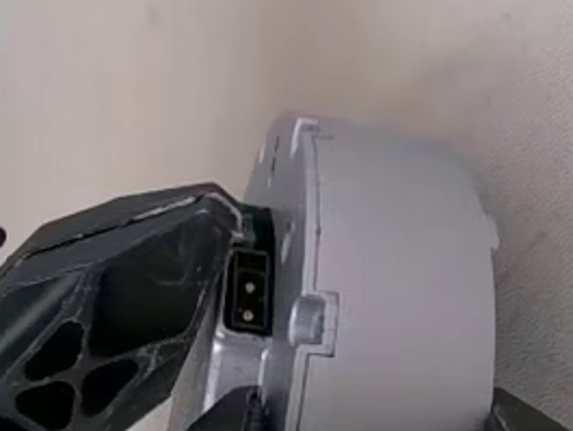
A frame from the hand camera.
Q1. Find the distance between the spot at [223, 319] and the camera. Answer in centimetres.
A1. Looks like 10.8 cm.

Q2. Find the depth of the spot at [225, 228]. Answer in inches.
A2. It's roughly 4.2 in from the lens.

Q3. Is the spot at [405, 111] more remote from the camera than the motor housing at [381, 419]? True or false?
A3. True

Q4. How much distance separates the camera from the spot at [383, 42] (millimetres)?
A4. About 172 mm.

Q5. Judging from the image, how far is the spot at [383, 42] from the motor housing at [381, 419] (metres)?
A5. Around 0.100 m, point to point.

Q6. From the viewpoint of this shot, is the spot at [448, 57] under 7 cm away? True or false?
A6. False

